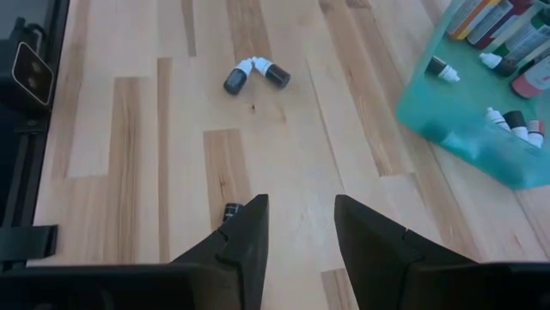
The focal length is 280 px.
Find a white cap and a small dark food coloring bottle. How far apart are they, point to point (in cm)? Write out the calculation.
White cap: pixel (491, 59), depth ~ 38.5 cm
Small dark food coloring bottle: pixel (276, 74), depth ~ 31.3 cm
Difference in the image plane ~ 30.4 cm
Depth difference = 38.5 - 31.3 = 7.2 cm
Total distance = sqrt(difference in the image plane**2 + depth difference**2) = sqrt(30.4**2 + 7.2**2) = 31.2 cm
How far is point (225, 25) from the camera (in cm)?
35.4
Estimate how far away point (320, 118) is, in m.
0.316
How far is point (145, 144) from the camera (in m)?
0.272
